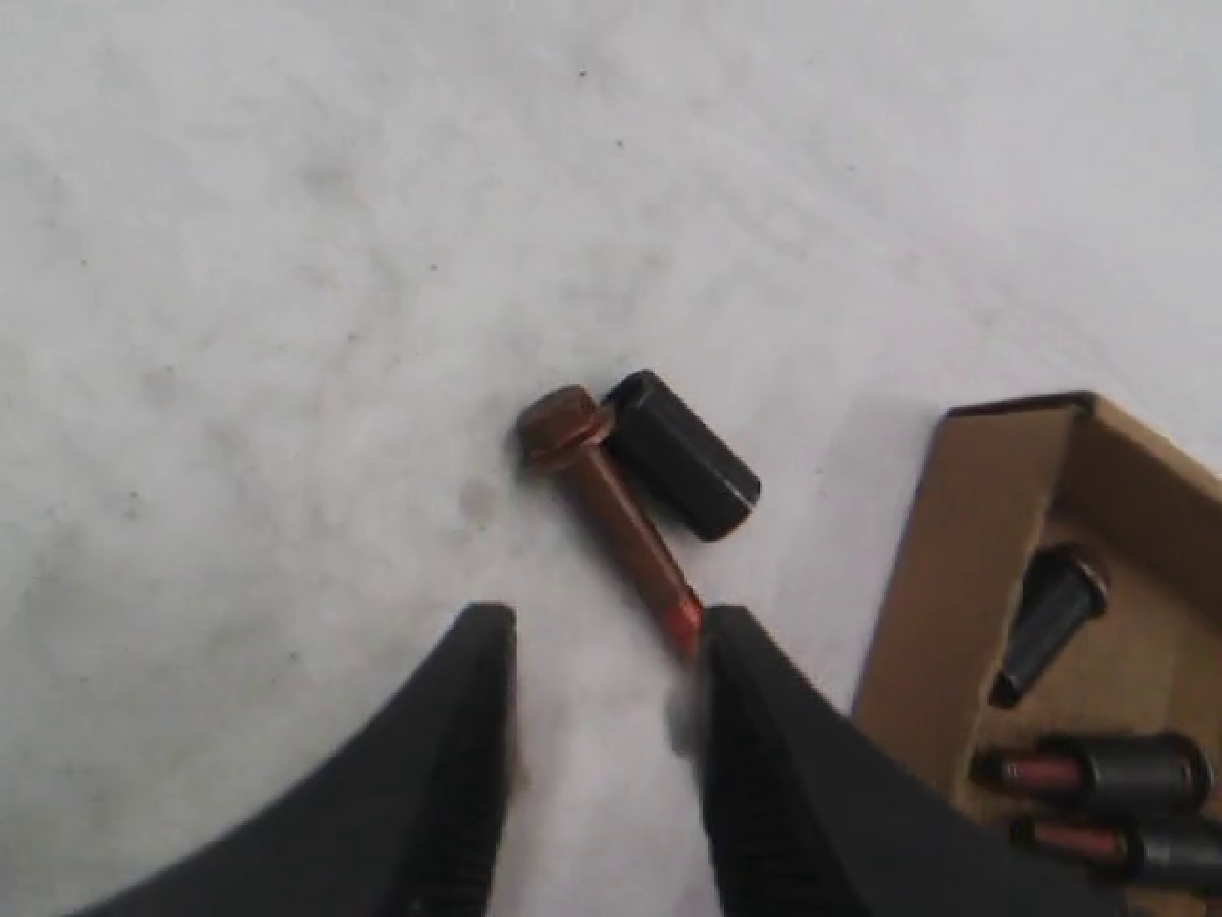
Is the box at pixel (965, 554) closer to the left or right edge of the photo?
Right
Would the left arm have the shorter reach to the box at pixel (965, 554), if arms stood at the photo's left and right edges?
No
